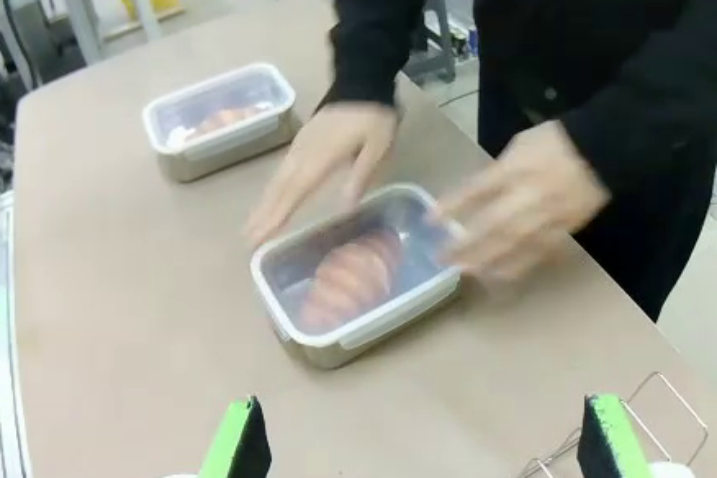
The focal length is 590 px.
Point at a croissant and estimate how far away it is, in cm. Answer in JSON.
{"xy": [352, 282], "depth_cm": 53.8}
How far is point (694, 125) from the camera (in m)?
0.423
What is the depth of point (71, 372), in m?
0.540
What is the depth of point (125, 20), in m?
2.878
